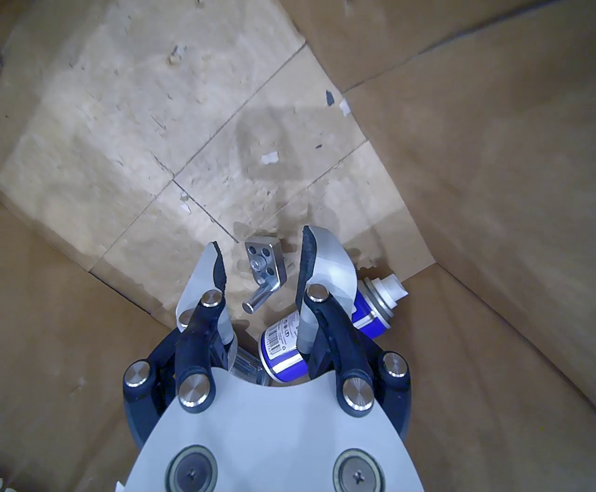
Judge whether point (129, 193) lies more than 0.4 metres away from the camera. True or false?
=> false
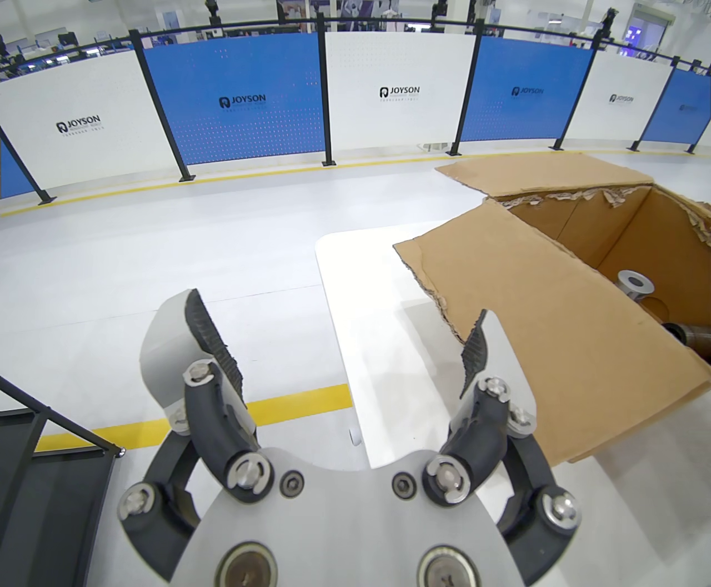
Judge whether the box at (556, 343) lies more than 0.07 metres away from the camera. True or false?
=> true
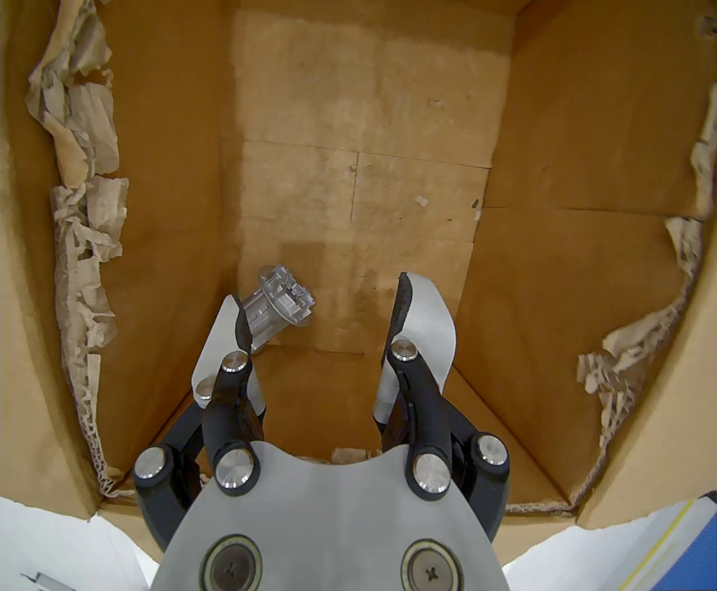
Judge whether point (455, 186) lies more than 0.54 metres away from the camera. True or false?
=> false
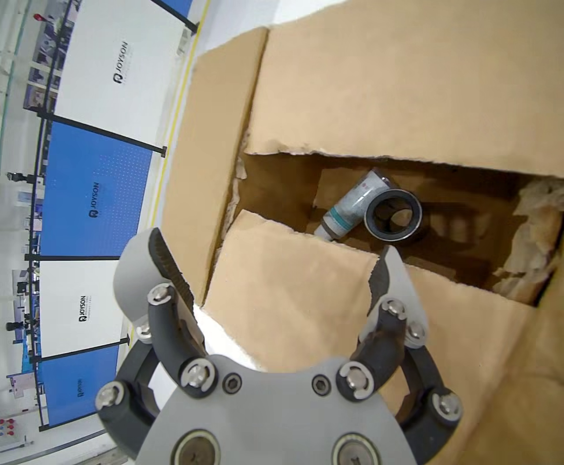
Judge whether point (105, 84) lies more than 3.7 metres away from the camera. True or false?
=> false
